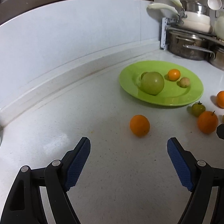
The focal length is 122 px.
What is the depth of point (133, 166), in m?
0.156
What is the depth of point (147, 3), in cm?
36.2
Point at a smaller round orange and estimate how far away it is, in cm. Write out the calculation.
Location: (139, 125)
Endpoints: (131, 117), (147, 133)
Span in the image = √((147 − 131)² + (133 − 117)²) = 23 px
True span ≈ 3.5 cm
Depth = focal length × true span ÷ span in the image = 122 × 3.5 ÷ 23 = 18.6 cm
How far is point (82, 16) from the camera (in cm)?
25.2
